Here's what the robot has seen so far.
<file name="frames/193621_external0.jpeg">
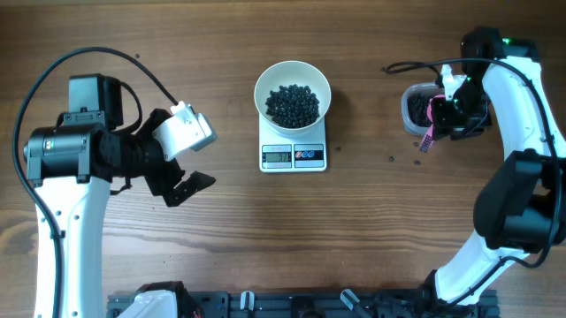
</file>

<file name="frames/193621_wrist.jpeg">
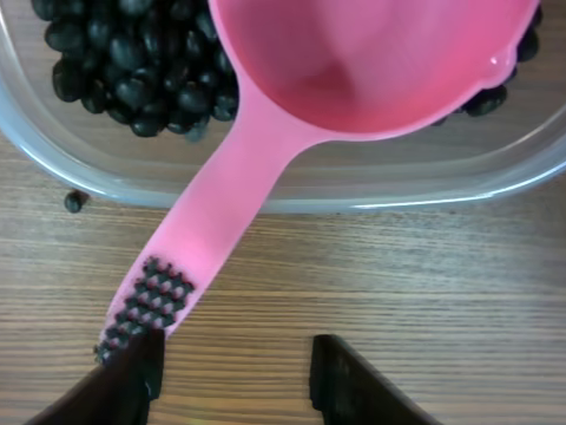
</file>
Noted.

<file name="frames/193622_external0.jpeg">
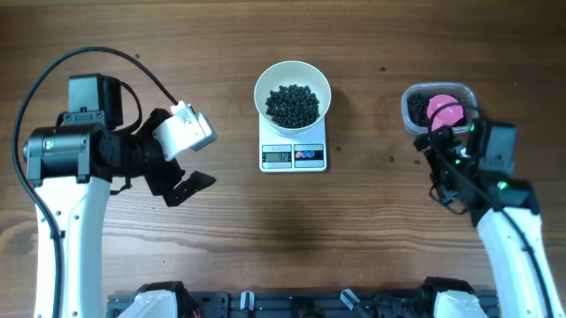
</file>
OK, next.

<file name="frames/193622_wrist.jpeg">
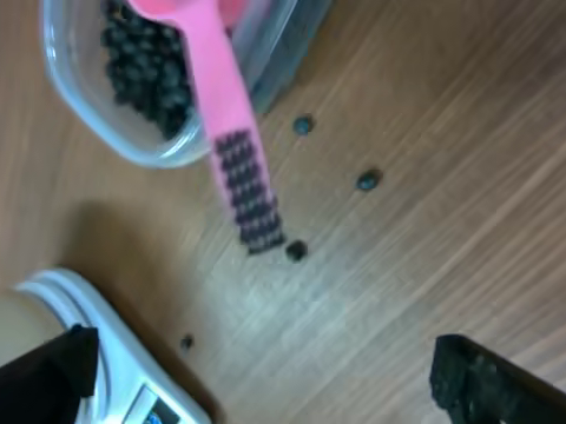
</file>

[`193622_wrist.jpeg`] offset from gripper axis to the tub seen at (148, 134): Left: 56 mm and up: 30 mm.
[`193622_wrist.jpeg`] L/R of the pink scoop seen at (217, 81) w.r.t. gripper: Left.
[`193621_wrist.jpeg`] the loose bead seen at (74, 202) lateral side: Left.
